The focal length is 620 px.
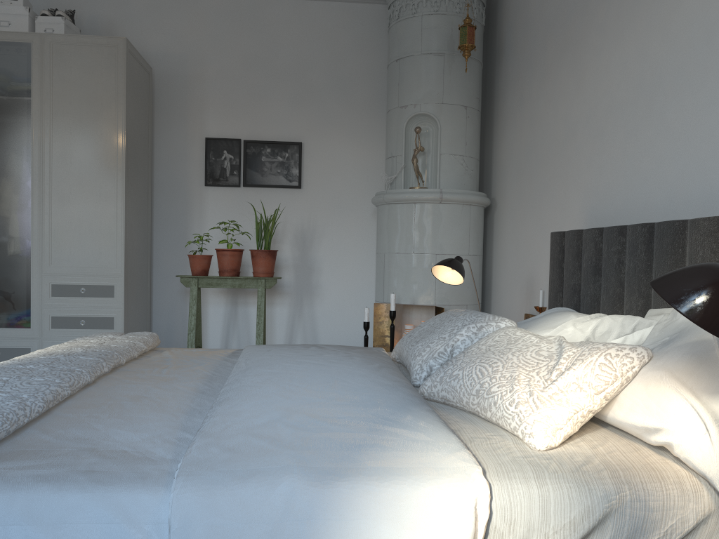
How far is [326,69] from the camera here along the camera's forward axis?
14.7 feet

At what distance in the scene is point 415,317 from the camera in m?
4.09

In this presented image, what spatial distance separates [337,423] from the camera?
1279 mm

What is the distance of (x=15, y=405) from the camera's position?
1.29 meters

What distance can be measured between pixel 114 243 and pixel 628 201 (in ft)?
9.23

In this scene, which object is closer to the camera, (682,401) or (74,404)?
(682,401)

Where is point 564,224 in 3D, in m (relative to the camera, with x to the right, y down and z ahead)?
(0.98, -0.27, 2.98)

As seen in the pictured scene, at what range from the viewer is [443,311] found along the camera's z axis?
370cm

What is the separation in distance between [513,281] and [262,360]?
2.23 m

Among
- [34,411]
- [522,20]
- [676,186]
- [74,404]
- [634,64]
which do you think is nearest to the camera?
[34,411]

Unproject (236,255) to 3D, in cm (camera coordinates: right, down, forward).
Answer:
(-79, -16, 397)

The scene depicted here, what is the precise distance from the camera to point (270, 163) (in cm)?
446

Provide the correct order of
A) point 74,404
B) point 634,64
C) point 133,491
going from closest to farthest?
point 133,491
point 74,404
point 634,64

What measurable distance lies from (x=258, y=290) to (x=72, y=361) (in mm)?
2272

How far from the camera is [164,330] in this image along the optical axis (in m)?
4.47

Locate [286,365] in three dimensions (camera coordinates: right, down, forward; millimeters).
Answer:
(-202, 234, 1730)

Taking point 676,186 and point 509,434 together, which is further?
point 676,186

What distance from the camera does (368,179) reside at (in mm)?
4541

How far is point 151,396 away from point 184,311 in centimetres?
300

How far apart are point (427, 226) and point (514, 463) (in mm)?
2700

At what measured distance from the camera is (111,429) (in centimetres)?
130

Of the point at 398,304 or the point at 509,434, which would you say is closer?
the point at 509,434

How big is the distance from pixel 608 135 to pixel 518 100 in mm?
1221
